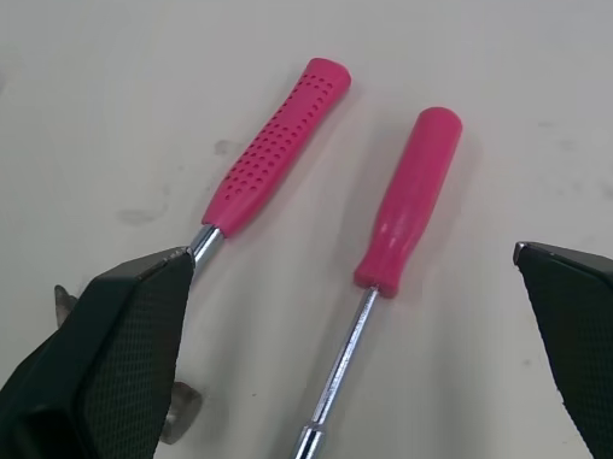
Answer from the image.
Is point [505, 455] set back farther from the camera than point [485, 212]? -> nope
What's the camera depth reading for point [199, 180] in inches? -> 8.3
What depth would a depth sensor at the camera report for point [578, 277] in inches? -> 3.1
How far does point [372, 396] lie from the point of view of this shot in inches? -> 6.4
